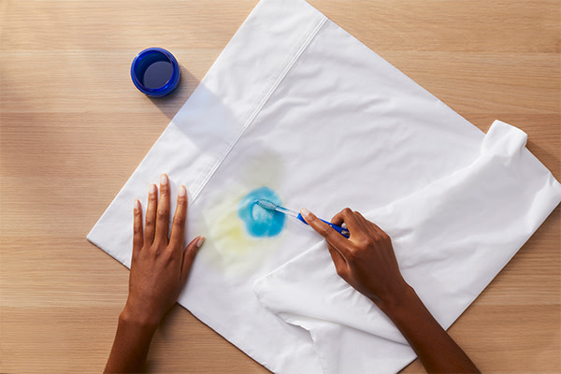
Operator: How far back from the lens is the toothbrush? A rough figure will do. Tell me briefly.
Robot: I'd estimate 0.64 metres.
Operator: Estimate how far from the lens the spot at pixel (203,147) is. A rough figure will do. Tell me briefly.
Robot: Its depth is about 0.65 metres.
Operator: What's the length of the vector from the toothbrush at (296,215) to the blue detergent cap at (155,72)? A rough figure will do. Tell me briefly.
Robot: 0.26 metres or so.
